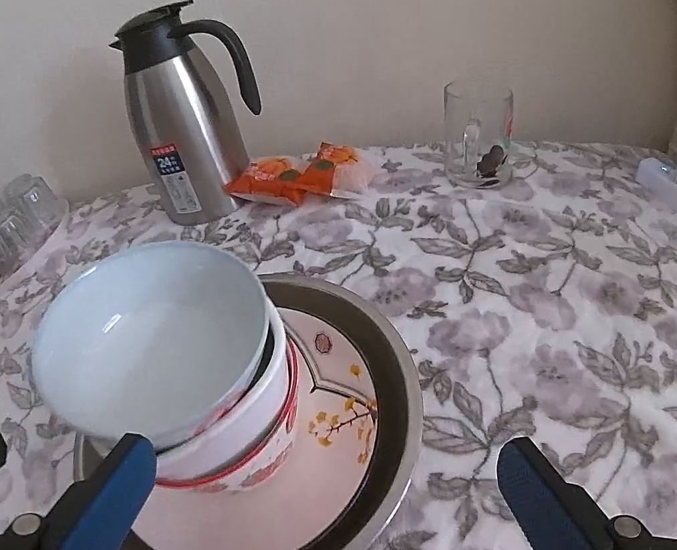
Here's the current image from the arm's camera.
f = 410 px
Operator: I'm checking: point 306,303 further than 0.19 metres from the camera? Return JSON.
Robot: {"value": true}
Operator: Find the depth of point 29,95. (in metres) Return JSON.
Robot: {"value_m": 0.518}
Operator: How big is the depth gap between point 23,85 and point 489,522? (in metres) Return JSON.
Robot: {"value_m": 0.297}
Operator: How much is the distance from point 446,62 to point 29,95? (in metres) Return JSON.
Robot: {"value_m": 0.682}
